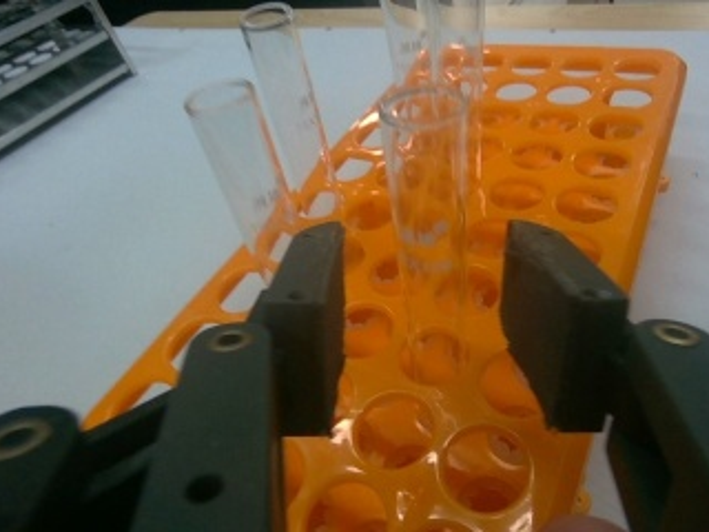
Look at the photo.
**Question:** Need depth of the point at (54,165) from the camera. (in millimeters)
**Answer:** About 375 mm from the camera.

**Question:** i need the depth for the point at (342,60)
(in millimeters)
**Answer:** 387 mm.

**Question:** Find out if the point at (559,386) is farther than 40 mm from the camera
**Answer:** Yep

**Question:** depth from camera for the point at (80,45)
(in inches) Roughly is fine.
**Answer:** Approximately 17 in.

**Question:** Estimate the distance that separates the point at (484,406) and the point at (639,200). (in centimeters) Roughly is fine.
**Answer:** 8 cm or so.

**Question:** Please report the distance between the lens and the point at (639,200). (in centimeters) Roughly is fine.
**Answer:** Maybe 14 cm.

